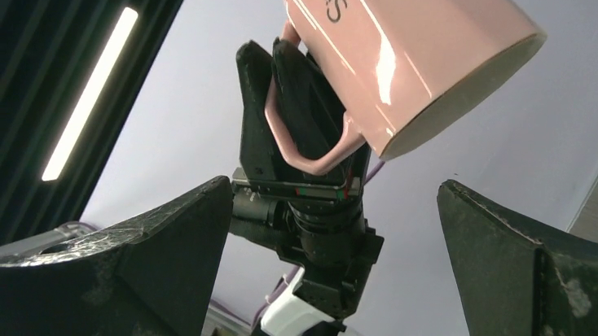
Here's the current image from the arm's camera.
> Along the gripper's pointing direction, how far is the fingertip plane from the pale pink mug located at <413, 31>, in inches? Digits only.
0.8
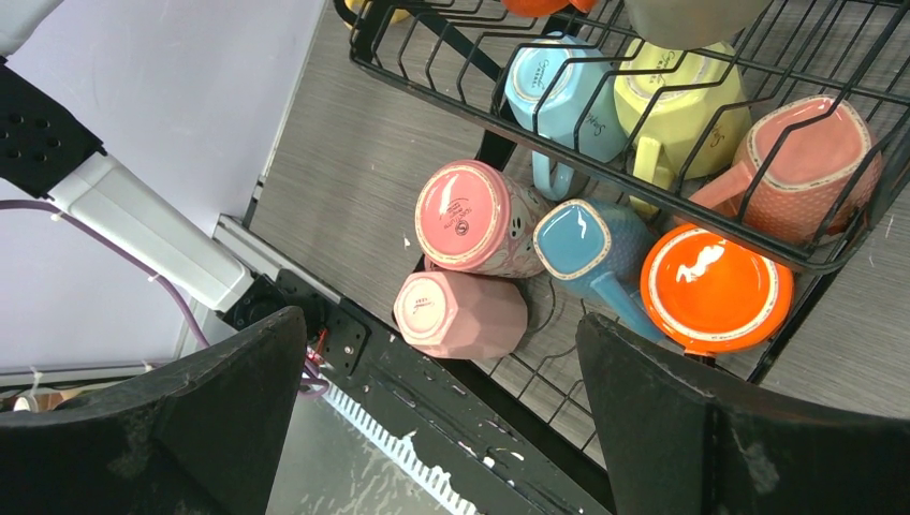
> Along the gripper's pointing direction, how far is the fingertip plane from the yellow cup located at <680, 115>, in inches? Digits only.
6.7
